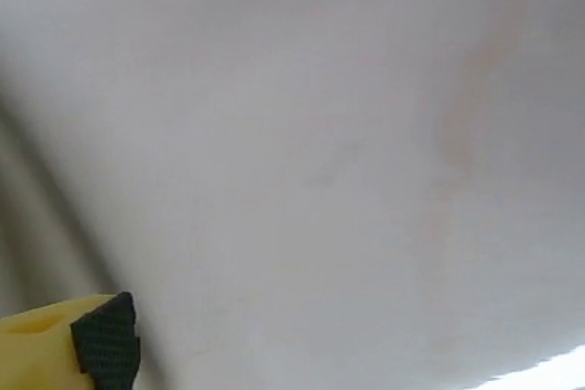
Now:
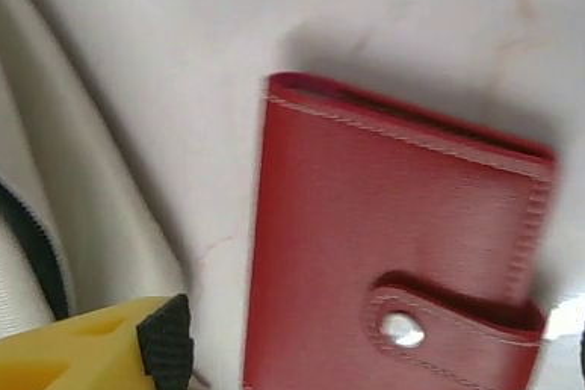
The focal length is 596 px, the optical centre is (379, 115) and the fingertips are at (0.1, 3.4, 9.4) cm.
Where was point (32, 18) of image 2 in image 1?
[21, 170]
